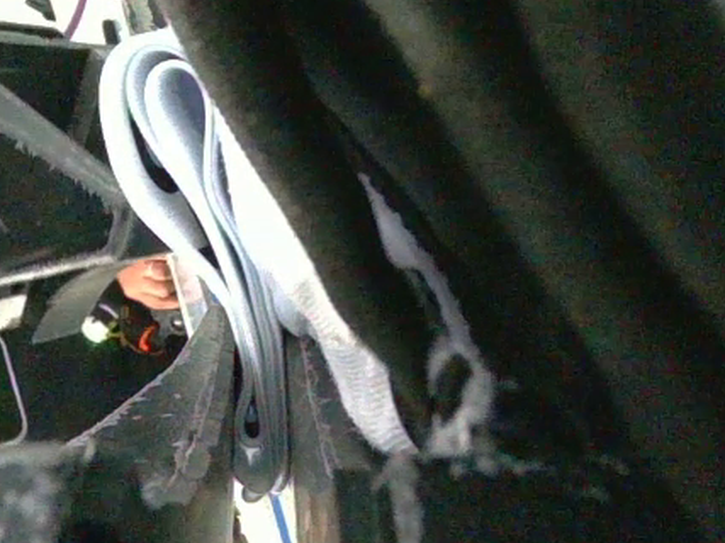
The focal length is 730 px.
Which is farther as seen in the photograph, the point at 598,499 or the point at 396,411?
the point at 396,411

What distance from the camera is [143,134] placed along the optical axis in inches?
4.67

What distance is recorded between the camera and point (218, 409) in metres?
0.092

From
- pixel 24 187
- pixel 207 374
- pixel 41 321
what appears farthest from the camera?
pixel 41 321

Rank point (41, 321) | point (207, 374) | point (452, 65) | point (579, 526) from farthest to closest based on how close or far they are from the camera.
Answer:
point (41, 321) → point (207, 374) → point (452, 65) → point (579, 526)

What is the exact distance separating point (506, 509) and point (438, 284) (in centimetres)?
5.0

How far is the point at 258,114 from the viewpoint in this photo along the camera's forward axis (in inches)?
3.11

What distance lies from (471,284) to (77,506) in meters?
0.056

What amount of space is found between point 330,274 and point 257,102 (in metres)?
0.021

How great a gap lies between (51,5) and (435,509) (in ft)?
3.278

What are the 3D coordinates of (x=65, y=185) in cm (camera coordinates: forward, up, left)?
(13.6, 1.7, 5.8)

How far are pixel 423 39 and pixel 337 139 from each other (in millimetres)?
16

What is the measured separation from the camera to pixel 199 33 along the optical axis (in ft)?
0.248

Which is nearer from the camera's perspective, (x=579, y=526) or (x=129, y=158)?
(x=579, y=526)

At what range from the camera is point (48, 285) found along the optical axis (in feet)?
0.724

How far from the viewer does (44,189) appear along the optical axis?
138mm

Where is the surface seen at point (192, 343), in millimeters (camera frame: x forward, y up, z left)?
(117, -12, 28)

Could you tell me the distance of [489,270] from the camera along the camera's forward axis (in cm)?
8.3

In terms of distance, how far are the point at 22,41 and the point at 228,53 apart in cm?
13.7

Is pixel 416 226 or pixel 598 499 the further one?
pixel 416 226

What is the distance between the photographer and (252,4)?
76 mm

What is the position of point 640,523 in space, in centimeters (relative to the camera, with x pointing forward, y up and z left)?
(3.5, -1.1, -1.2)

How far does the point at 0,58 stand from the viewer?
180 mm
